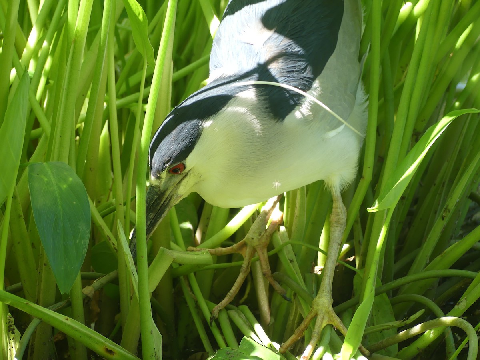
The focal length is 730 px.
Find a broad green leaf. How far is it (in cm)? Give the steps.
Location: (61, 218)
Opposite edges: (51, 163), (69, 289)
Size in pixels = √((69 - 51)² + (289 - 163)²) = 127 px
Actual size ≈ 11.5 cm
Distance from the camera = focal length · actual size / size in pixels = 730 · 11.5 / 127 = 66.1 cm
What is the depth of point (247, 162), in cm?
87.5
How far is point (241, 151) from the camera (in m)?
0.875
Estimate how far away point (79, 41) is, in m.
0.738
